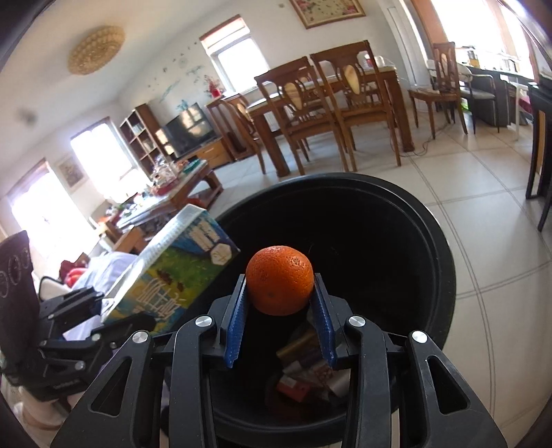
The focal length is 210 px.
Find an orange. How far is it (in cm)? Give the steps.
Position in the image: (278, 273)
Endpoints: (279, 245), (279, 315)
Size in the image = 315 - 245 = 70 px
True size ≈ 3.8 cm
Distance = focal length * true size / size in the image = 210 * 3.8 / 70 = 11.4 cm
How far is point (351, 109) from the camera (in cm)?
140.5
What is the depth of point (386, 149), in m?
1.714
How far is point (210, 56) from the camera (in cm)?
255.5
